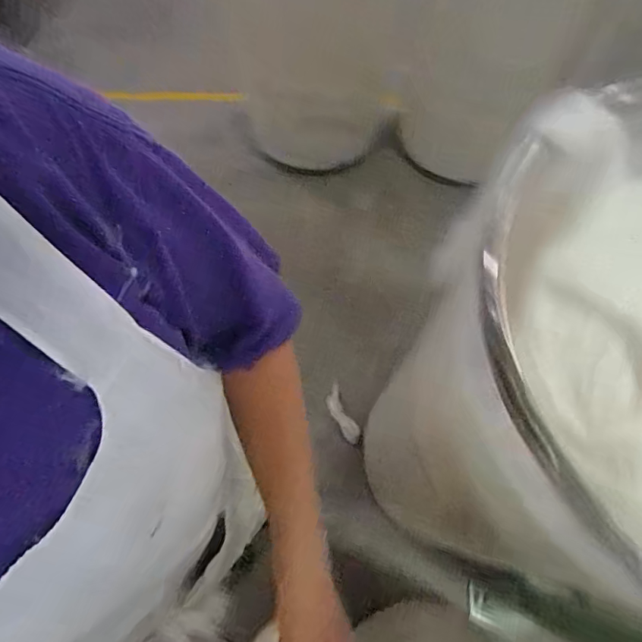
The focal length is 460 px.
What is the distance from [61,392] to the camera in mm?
212

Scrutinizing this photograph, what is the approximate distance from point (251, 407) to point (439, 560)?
3.513 feet

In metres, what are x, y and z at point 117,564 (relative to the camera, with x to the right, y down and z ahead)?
(-0.121, 0.145, 0.275)

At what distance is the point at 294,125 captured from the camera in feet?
5.132

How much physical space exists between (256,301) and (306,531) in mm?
187

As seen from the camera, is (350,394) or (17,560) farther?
(350,394)

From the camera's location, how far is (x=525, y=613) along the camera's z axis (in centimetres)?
115.8

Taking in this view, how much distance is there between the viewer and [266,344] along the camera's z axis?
1.157 feet

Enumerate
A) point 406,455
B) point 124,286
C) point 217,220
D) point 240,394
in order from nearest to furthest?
point 124,286 < point 217,220 < point 240,394 < point 406,455

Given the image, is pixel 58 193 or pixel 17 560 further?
pixel 17 560

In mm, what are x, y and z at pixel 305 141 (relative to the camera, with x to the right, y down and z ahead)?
(-53, -617, 1586)

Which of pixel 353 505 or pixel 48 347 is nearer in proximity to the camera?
pixel 48 347

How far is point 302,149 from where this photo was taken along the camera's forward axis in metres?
1.605

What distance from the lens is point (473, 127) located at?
1.386 metres

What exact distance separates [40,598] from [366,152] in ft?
5.100

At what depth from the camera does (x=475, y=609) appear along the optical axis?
121.8cm

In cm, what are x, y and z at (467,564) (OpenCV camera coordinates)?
(37.4, 62.2, 118.0)

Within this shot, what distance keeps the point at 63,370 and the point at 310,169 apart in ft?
5.009

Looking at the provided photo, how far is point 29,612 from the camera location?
245 millimetres

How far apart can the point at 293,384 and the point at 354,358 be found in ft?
3.281

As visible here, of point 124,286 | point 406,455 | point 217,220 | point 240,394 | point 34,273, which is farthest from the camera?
point 406,455

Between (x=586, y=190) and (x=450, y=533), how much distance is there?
38.36 inches

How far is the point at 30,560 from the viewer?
9.21 inches
